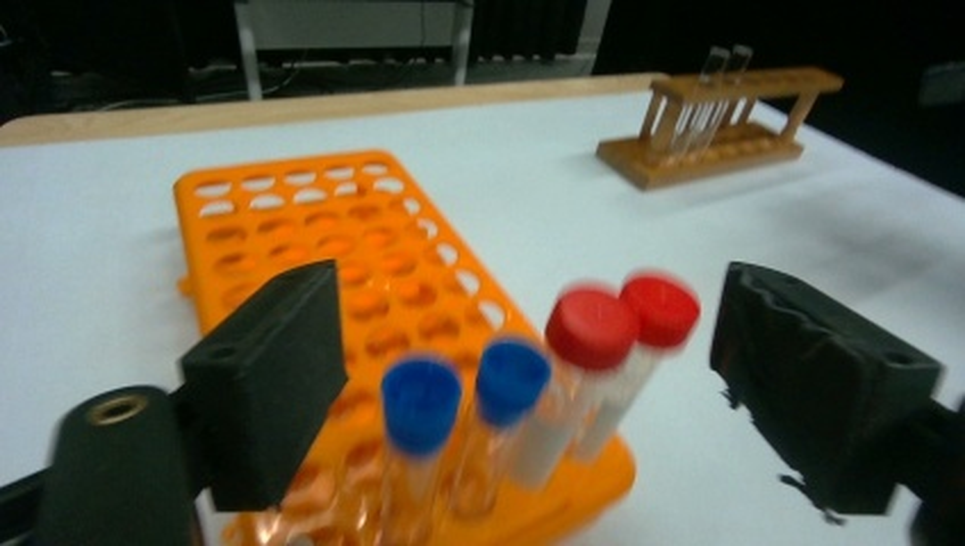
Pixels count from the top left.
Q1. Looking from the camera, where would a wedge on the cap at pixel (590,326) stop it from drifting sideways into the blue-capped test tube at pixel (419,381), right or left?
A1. left

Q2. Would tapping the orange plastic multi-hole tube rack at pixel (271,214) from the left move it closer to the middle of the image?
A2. yes

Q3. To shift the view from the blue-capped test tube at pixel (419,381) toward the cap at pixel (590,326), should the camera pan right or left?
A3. right

